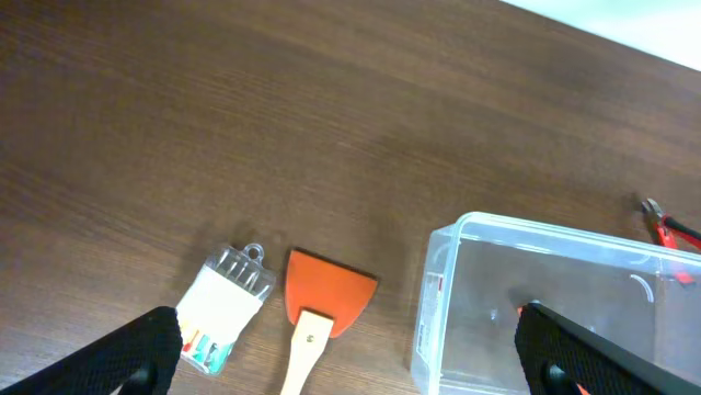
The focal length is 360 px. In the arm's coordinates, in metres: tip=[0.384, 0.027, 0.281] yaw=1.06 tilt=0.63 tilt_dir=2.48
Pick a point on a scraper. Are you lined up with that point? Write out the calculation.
Scraper: at (326, 295)
Going straight down, the gripper lands at: (319, 274)
Error right in the image: about 0.007 m
Error up in the image: about -0.021 m
Image right, in the arm's axes = (cos(yaw), sin(yaw)) = (cos(1.06), sin(1.06)) = (0.489, 0.872)
Image up, in the arm's axes = (-sin(yaw), cos(yaw)) = (-0.872, 0.489)
Move = error right * image right + error up * image up = 0.007 * (0.489, 0.872) + (-0.021) * (-0.872, 0.489) = (0.022, -0.004) m
New position = tip + move = (0.384, 0.027) + (0.022, -0.004) = (0.406, 0.023) m
Length of the move = sqrt(0.022^2 + (-0.004)^2) = 0.022 m
Lined up (within 0.02 m)? 0.022 >= 0.02, so no
